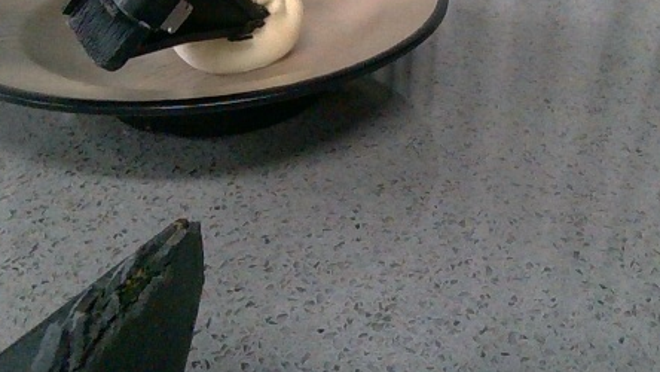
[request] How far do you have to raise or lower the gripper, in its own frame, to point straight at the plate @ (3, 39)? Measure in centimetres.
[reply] down 3.5 centimetres
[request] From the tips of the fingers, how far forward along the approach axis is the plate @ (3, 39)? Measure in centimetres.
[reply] approximately 16.4 centimetres
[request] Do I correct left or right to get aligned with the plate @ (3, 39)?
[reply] left
